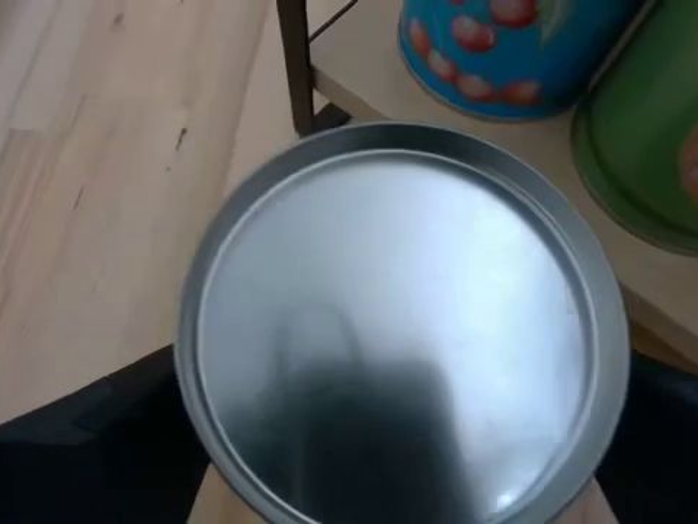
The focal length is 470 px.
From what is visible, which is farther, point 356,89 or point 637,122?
point 356,89

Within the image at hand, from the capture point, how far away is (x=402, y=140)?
0.273 feet

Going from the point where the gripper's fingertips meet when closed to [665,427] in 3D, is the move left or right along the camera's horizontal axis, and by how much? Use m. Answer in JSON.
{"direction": "right", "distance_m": 0.038}

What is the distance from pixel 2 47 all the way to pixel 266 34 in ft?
0.367

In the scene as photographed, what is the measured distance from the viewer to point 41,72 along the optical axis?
0.198m

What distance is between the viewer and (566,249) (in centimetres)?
7.7

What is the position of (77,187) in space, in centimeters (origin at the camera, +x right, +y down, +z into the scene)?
(-10.2, -2.8, 17.8)

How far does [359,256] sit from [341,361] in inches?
0.69

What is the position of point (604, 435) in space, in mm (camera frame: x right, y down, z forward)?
(37, 25, 67)

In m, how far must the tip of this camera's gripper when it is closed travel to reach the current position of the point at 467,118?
0.077

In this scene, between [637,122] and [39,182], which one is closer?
[637,122]

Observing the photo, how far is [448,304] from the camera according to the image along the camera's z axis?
0.077 m

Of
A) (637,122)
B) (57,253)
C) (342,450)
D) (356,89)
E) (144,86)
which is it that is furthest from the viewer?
(144,86)

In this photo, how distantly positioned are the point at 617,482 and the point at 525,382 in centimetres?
3.2

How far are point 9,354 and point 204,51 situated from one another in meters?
0.139

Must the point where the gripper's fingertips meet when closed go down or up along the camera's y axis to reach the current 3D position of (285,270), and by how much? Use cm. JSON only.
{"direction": "up", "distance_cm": 1.9}

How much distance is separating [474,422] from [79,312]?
142 mm

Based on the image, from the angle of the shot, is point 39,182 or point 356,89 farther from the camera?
point 39,182

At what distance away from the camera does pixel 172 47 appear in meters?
0.204

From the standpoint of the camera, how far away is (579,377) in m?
0.072

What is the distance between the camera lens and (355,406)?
7.2 cm

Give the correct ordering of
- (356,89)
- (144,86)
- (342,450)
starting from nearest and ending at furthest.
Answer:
(342,450) < (356,89) < (144,86)

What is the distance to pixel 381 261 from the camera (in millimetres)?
78

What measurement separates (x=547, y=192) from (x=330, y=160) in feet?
0.125

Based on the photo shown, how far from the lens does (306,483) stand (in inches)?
2.68

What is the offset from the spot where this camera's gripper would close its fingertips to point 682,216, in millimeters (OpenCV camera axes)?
(73, -32, 8)

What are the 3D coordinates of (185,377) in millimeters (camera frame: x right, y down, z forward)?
(-25, 17, 71)
